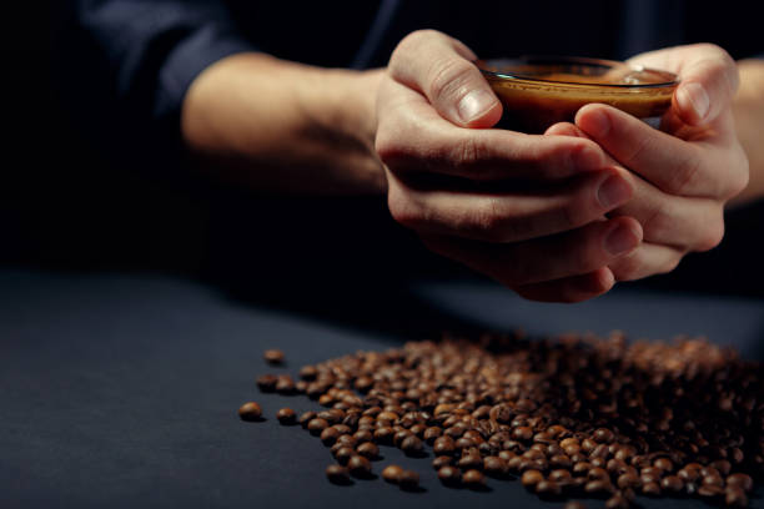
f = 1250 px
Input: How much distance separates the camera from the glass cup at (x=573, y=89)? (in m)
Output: I'd say 0.515 meters.
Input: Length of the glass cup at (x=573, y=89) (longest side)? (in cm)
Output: It measures roughly 7.8 centimeters.
